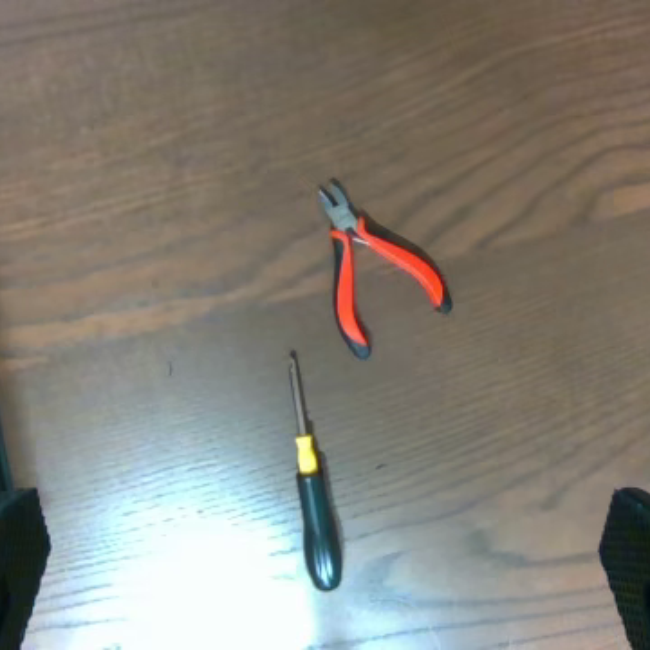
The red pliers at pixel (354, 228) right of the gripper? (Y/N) Y
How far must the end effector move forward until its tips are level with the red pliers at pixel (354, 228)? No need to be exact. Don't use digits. eleven inches
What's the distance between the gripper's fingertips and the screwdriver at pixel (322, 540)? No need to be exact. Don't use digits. twelve inches
